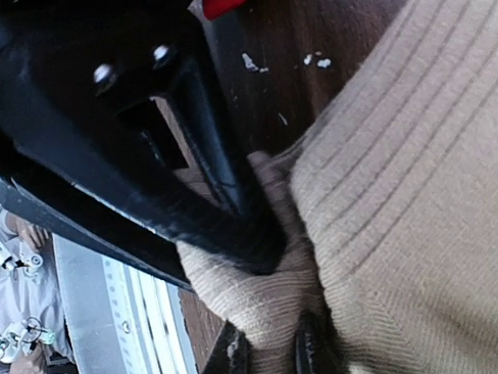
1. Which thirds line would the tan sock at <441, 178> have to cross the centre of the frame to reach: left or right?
Left
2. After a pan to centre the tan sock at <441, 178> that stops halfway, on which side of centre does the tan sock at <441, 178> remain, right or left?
Right
